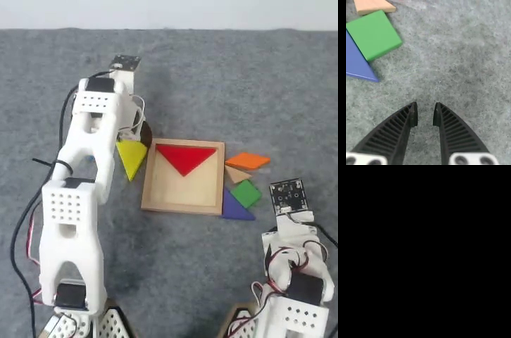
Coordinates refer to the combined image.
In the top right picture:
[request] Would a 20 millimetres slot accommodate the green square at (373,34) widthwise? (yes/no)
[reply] No
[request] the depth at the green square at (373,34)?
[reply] Roughly 135 millimetres from the viewpoint.
